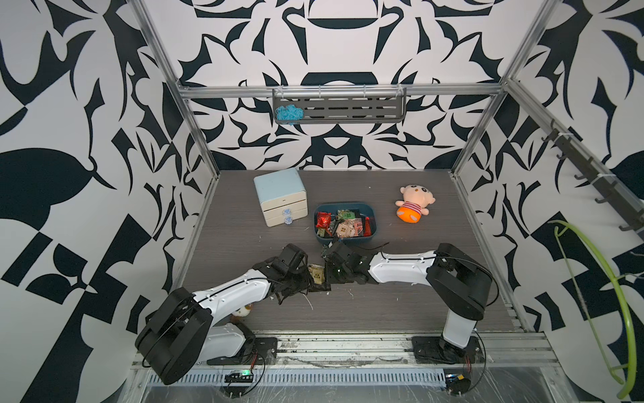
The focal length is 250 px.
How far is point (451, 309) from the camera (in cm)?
50.1
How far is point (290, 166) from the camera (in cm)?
125.1
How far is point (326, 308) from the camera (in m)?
0.838
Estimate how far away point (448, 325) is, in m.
0.595
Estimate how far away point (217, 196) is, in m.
1.142
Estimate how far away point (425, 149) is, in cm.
117.6
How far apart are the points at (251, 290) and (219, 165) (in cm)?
84.7
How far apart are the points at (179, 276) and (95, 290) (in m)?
0.342
